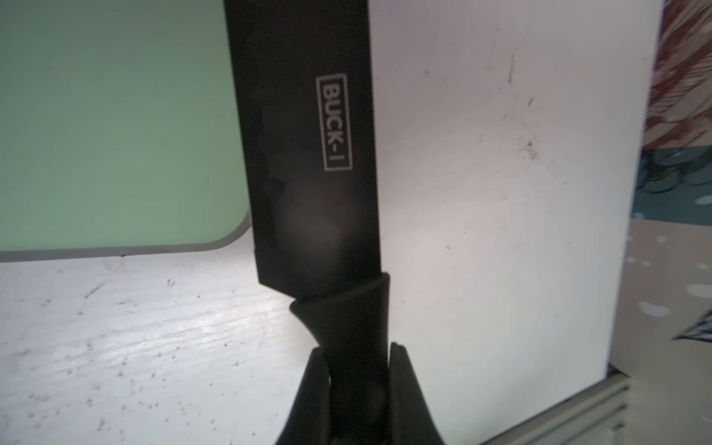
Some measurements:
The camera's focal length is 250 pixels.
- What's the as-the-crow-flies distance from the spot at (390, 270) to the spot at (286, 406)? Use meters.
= 0.114
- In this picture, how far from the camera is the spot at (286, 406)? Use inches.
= 6.8
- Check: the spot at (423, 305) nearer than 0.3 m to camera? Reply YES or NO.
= YES
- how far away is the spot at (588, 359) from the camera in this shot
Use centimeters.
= 31.5
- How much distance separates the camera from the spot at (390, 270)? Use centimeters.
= 18.8
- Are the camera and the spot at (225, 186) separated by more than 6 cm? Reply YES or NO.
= YES
